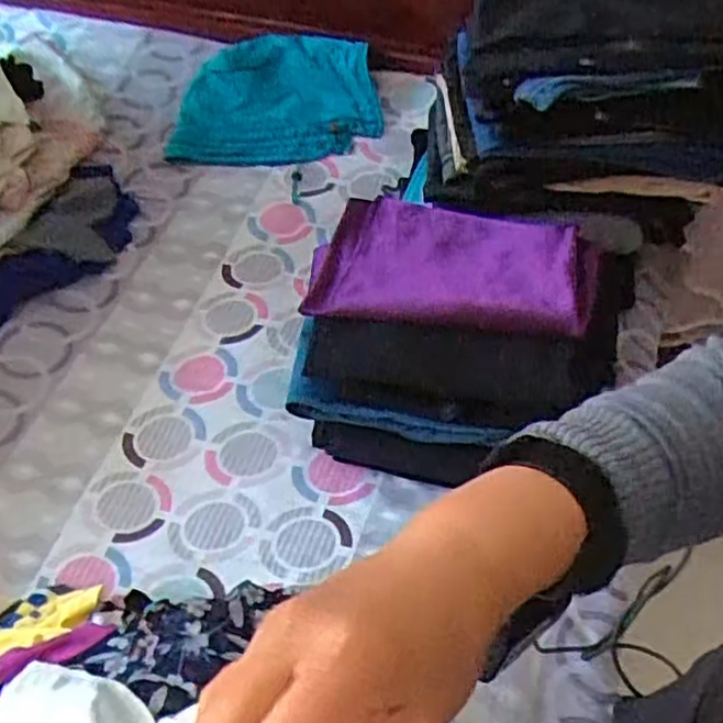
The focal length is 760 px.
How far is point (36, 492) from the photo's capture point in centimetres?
92.4

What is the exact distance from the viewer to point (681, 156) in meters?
0.869

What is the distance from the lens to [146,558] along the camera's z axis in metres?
0.862

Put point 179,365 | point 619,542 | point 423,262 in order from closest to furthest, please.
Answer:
point 619,542
point 423,262
point 179,365

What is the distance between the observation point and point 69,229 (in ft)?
3.823

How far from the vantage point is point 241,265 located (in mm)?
1141

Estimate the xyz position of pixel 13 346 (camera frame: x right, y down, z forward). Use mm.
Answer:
(-491, -21, 1071)

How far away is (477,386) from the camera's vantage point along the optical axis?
0.806 meters

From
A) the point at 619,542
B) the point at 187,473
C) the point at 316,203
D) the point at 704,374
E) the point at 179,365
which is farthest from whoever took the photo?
the point at 316,203

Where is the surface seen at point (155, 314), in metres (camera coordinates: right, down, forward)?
(-0.301, -0.068, 1.109)

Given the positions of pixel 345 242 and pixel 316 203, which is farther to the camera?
pixel 316 203

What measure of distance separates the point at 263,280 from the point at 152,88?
1.961 feet

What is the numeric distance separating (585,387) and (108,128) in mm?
1031

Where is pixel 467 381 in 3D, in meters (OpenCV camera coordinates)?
(0.113, 0.022, 0.807)

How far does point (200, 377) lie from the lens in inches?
40.00

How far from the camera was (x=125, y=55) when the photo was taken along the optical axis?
4.936 feet

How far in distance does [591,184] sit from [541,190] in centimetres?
5.9

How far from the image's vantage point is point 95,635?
0.735 m

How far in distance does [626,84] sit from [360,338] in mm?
383

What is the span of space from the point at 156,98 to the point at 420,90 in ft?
1.678

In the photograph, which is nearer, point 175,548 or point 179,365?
point 175,548

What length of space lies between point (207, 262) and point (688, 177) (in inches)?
26.75

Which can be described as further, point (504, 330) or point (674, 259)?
point (674, 259)
